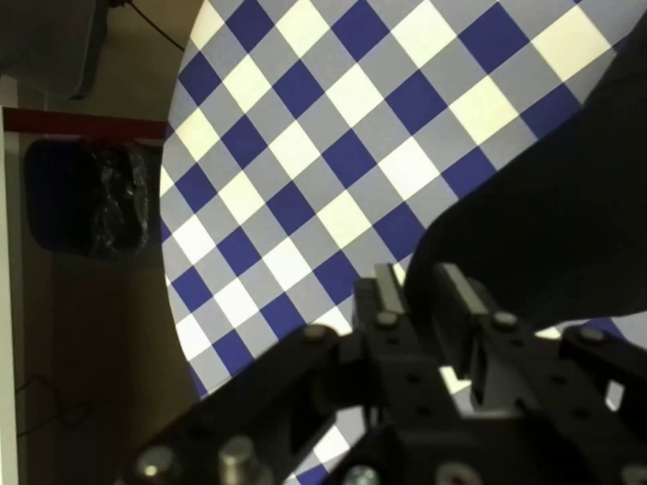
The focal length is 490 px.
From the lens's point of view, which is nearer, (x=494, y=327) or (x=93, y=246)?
(x=494, y=327)

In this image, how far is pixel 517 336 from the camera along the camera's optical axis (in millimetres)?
121

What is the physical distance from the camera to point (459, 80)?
423 mm

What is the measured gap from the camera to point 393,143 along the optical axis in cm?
45.4

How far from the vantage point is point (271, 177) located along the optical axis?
50.7 cm

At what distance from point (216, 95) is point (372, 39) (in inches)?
6.83

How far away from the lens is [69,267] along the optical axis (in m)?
1.641

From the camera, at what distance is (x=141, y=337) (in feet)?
5.126

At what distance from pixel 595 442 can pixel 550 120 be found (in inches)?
14.78

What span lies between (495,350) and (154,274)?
1499 mm

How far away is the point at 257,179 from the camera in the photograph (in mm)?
514

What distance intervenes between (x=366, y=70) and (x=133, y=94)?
1.209m

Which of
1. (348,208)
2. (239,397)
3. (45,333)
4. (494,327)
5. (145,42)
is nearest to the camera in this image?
(239,397)

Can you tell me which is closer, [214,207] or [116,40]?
[214,207]

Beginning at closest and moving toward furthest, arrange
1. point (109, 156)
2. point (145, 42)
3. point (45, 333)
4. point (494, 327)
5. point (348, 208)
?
point (494, 327), point (348, 208), point (109, 156), point (145, 42), point (45, 333)

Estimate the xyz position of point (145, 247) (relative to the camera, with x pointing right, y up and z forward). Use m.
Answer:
(-0.359, -0.010, 1.002)

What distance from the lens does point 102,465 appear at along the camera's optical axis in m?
1.734

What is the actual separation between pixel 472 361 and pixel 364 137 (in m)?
0.361

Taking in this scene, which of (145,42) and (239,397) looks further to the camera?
(145,42)

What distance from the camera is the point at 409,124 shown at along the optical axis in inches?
17.55

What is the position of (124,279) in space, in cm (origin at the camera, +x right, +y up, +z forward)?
(-62.5, -11.8, 155.4)

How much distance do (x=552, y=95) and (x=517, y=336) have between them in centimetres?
34.0

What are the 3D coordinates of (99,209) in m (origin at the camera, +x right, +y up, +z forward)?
(-0.464, 0.068, 1.026)
